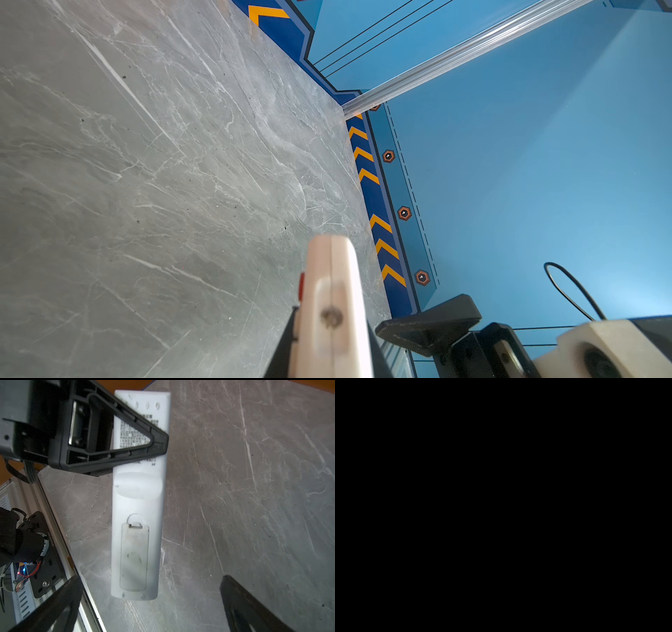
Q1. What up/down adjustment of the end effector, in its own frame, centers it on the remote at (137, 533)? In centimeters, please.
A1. up 0.7cm

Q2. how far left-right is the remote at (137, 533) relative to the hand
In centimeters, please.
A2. left 1.2cm

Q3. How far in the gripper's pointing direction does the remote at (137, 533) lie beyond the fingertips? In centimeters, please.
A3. 4.1cm

